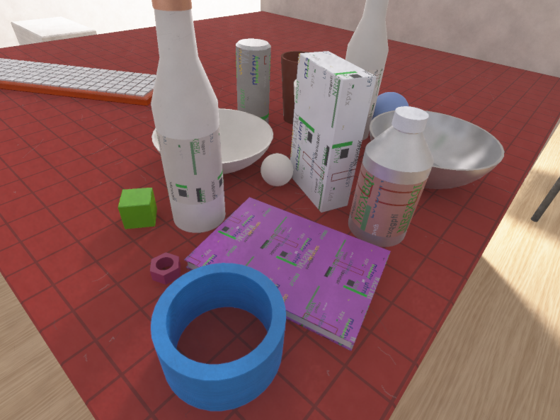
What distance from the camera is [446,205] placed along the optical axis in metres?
0.44

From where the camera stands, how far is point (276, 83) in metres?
0.76

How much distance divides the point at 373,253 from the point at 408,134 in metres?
0.12

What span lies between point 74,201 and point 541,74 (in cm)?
114.9

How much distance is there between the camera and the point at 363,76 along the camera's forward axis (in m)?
0.32

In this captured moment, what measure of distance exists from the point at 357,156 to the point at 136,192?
0.25 meters

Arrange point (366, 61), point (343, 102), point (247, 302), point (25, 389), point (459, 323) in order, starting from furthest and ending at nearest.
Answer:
point (459, 323) → point (25, 389) → point (366, 61) → point (343, 102) → point (247, 302)

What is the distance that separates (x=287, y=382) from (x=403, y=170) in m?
0.21

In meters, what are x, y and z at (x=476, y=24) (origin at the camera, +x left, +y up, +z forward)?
(-0.565, 0.534, 0.975)

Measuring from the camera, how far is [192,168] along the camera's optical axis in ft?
1.06

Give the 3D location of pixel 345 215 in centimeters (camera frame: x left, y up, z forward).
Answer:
(-8.0, -0.7, 41.4)

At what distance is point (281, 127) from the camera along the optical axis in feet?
1.95

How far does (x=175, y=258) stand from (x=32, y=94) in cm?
55.8

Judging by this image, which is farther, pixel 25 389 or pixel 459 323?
pixel 459 323

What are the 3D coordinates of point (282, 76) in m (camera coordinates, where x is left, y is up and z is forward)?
(-0.005, 0.221, 0.562)

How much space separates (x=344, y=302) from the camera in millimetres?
301

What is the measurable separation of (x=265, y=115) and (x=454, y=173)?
11.99 inches

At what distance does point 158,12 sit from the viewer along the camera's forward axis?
10.12 inches

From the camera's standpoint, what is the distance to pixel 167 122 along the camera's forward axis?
11.67 inches

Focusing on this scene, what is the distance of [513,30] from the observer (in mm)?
925

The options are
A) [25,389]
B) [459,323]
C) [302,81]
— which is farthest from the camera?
[459,323]

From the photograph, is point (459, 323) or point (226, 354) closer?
point (226, 354)
